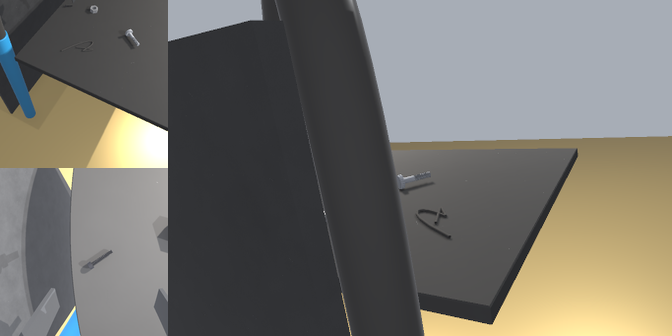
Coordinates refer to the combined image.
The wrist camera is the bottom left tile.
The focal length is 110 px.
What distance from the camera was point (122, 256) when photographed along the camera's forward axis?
0.537ft

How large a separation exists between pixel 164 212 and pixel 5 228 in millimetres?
439

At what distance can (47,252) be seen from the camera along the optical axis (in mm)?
619

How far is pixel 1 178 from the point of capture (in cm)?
26.2

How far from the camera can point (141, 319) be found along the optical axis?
15.3 centimetres

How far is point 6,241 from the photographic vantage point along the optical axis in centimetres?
32.8

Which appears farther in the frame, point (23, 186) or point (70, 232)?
point (23, 186)

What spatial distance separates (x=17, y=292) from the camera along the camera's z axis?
0.354 meters

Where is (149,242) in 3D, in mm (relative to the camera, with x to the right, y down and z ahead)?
(101, -16, 155)

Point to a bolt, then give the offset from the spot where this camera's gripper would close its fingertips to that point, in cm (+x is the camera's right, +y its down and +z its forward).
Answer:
(99, 259), offset (0.4, -3.0, 7.4)

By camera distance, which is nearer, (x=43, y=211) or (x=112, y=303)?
(x=112, y=303)

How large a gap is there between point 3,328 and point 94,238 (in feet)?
1.273

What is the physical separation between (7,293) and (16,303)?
0.054 meters

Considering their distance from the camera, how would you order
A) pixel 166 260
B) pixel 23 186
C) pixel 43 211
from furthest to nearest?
pixel 43 211
pixel 23 186
pixel 166 260

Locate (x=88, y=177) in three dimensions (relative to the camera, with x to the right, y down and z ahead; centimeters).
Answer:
(0.3, -13.5, 18.0)

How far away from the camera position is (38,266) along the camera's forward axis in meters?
0.523

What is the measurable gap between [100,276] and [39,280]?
434mm

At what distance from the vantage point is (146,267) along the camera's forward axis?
0.155 metres
